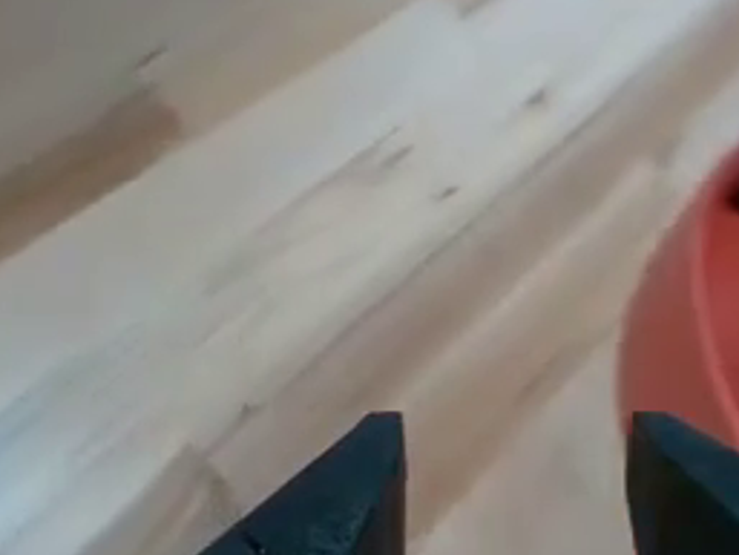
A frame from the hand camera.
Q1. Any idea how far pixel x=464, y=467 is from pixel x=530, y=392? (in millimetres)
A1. Approximately 46 millimetres.

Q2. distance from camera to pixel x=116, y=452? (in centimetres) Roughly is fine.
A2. About 33 centimetres.

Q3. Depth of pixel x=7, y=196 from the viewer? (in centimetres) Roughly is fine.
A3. Maybe 35 centimetres.

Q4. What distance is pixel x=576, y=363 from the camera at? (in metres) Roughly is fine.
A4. It's about 0.40 metres away.

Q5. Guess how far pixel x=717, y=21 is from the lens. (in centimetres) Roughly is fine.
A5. Roughly 52 centimetres.

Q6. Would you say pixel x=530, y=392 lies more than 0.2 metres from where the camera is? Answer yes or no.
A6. yes

